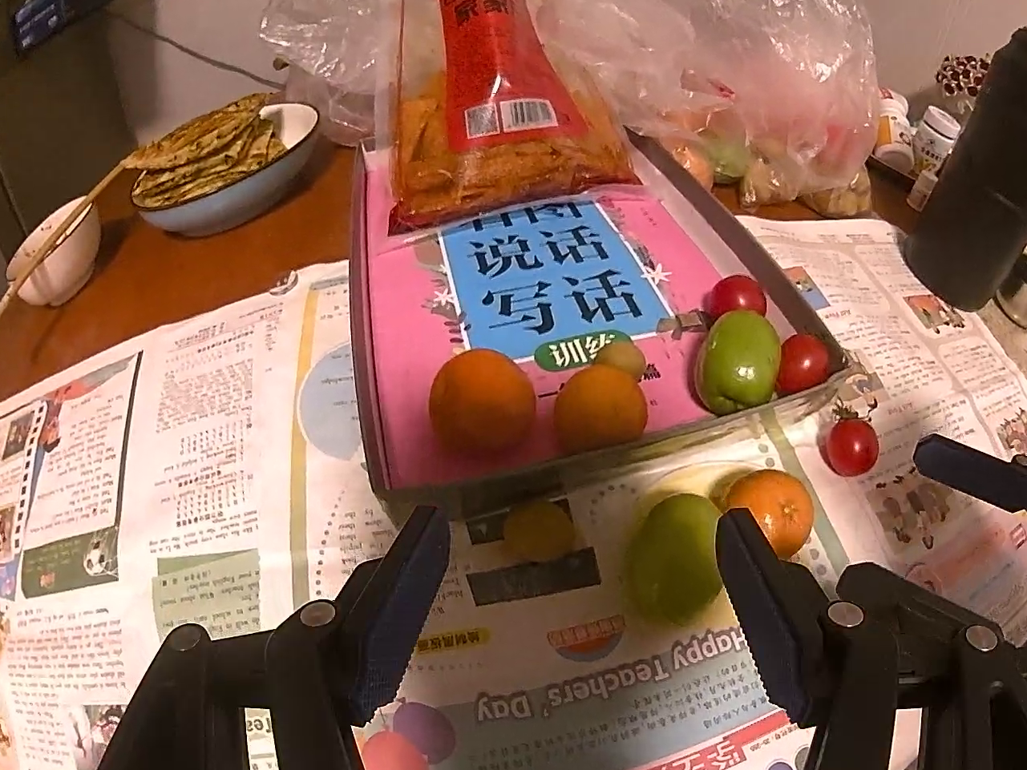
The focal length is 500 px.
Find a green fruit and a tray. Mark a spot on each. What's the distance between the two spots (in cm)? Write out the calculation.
Green fruit: pixel (737, 360), depth ≈ 20.7 cm
Tray: pixel (386, 353), depth ≈ 23.4 cm
Difference in the image plane ≈ 16.6 cm
Depth difference = 23.4 - 20.7 = 2.7 cm
Distance = √(difference in the image plane² + depth difference²) = √(16.6² + 2.7²) = 16.8 cm
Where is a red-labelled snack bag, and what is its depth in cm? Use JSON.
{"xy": [501, 122], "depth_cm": 27.8}
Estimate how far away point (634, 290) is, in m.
0.283
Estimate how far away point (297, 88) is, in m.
0.339
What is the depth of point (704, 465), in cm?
22.7
